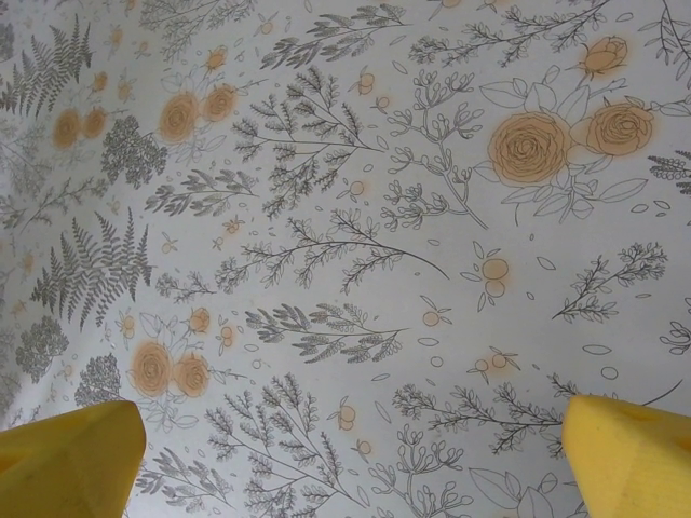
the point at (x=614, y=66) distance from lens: 0.205 m
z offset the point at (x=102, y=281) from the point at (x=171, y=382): 0.046 m
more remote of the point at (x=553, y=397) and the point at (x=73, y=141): The point at (x=73, y=141)
